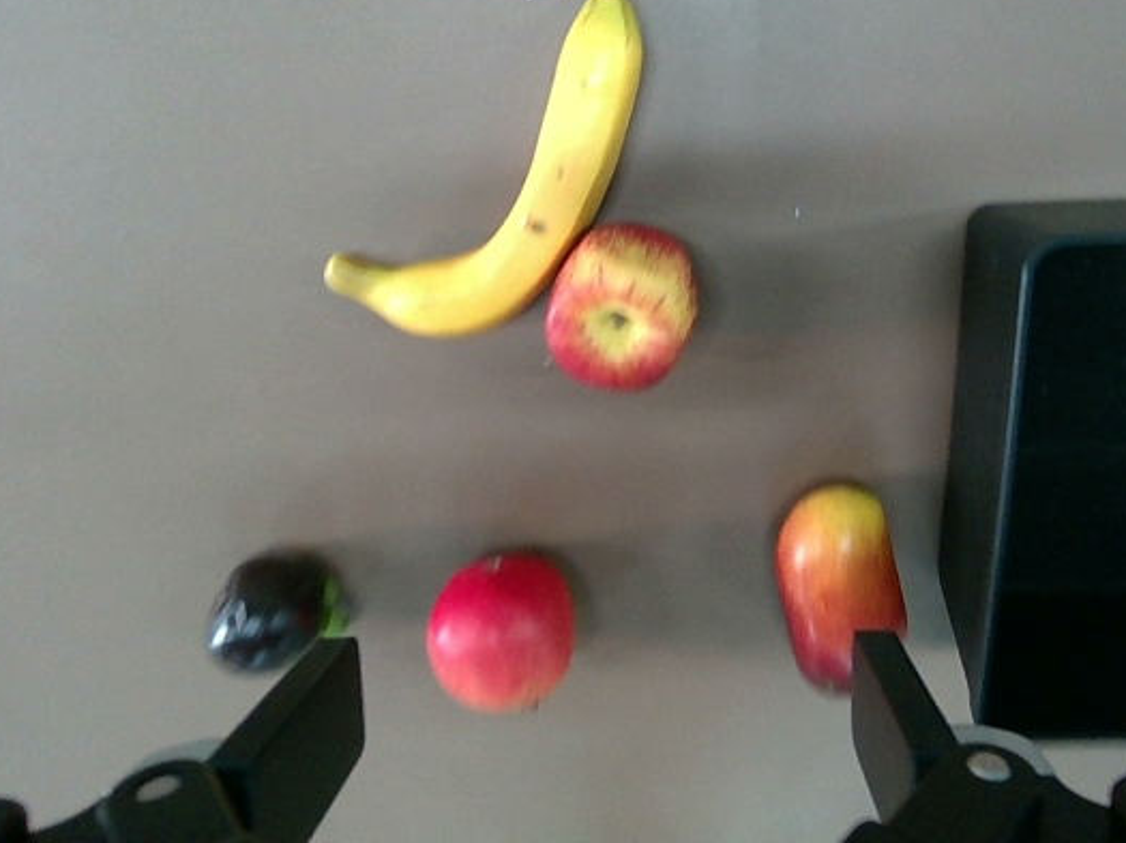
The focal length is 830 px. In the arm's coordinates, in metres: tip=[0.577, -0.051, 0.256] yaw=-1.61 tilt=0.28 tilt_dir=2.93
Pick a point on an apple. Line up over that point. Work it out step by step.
Apple: pixel (620, 307)
Where the gripper would land: (662, 316)
Error right in the picture ~ -0.018 m
Error up in the picture ~ 0.002 m
Picture right, in the arm's axes = (cos(yaw), sin(yaw)) = (cos(-1.61), sin(-1.61)) = (-0.039, -0.999)
Picture up, in the arm's axes = (-sin(yaw), cos(yaw)) = (0.999, -0.039)
Move = error right * picture right + error up * picture up = -0.018 * (-0.039, -0.999) + 0.002 * (0.999, -0.039) = (0.003, 0.018) m
Target = tip + move = (0.577, -0.051) + (0.003, 0.018) = (0.580, -0.033) m
Length of the move = sqrt(0.003**2 + 0.018**2) = 0.018 m
Lined up before the move (within 0.02 m)? 0.018 < 0.02, so yes
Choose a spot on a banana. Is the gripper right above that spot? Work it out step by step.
Banana: pixel (560, 183)
Where the gripper would land: (662, 316)
Error right in the picture ~ -0.045 m
Error up in the picture ~ 0.051 m
Picture right, in the arm's axes = (cos(yaw), sin(yaw)) = (cos(-1.61), sin(-1.61)) = (-0.039, -0.999)
Picture up, in the arm's axes = (-sin(yaw), cos(yaw)) = (0.999, -0.039)
Move = error right * picture right + error up * picture up = -0.045 * (-0.039, -0.999) + 0.051 * (0.999, -0.039) = (0.053, 0.043) m
Target = tip + move = (0.577, -0.051) + (0.053, 0.043) = (0.630, -0.008) m
Length of the move = sqrt(0.053**2 + 0.043**2) = 0.068 m
Lined up (within 0.02 m)? 0.068 >= 0.02, so no
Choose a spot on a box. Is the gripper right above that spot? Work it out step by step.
Box: pixel (979, 417)
Where the gripper would land: (662, 316)
Error right in the picture ~ 0.140 m
Error up in the picture ~ -0.053 m
Picture right, in the arm's axes = (cos(yaw), sin(yaw)) = (cos(-1.61), sin(-1.61)) = (-0.039, -0.999)
Picture up, in the arm's axes = (-sin(yaw), cos(yaw)) = (0.999, -0.039)
Move = error right * picture right + error up * picture up = 0.140 * (-0.039, -0.999) + (-0.053) * (0.999, -0.039) = (-0.058, -0.138) m
Target = tip + move = (0.577, -0.051) + (-0.058, -0.138) = (0.519, -0.189) m
Length of the move = sqrt((-0.058)**2 + (-0.138)**2) = 0.150 m
Lined up (within 0.02 m)? 0.150 >= 0.02, so no
